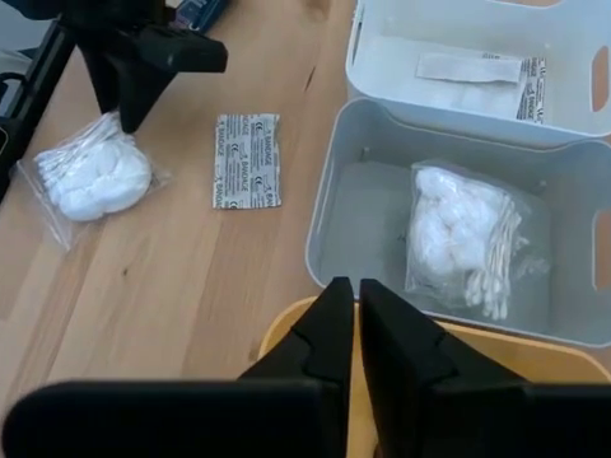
Input: Depth check: is the orange tray at pixel column 526, row 350 in front of point column 406, row 51 from the camera's point of view? Return a boolean.
Output: True
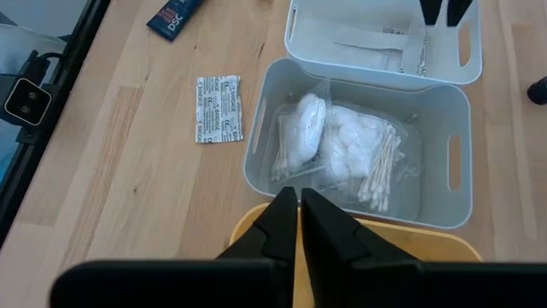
Input: Depth check: is point column 439, row 94 in front of point column 211, row 174 from the camera's point of view? Return a boolean.
Output: True
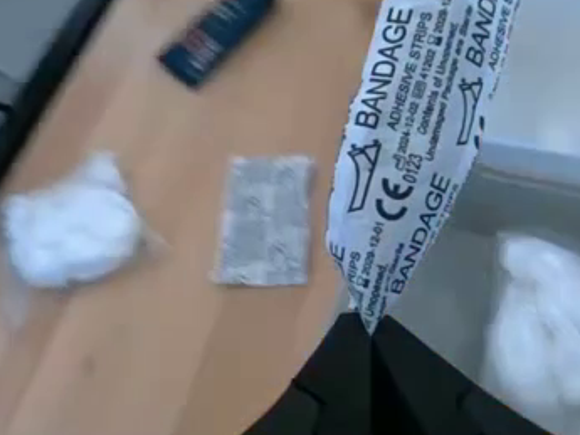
Input: Depth check: is the bandage strip at pixel column 414, row 116 in front of point column 83, row 146 from the camera's point of view? Return a boolean.
Output: True
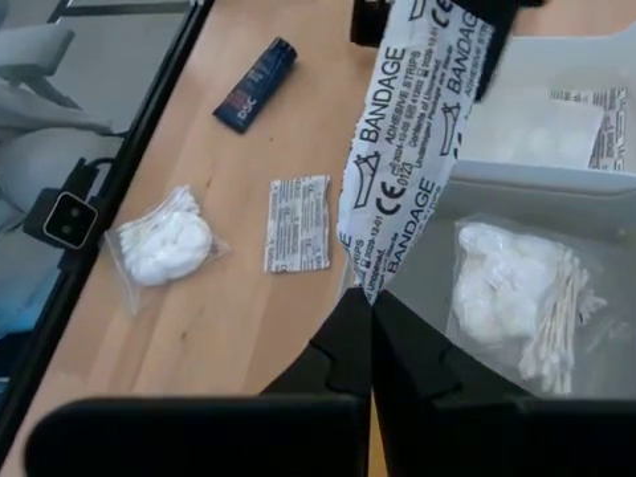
Input: Depth check: is point column 20, row 286 in front of the bandage sachet at pixel column 406, row 126 from the camera's point of view? Return a boolean.
Output: False
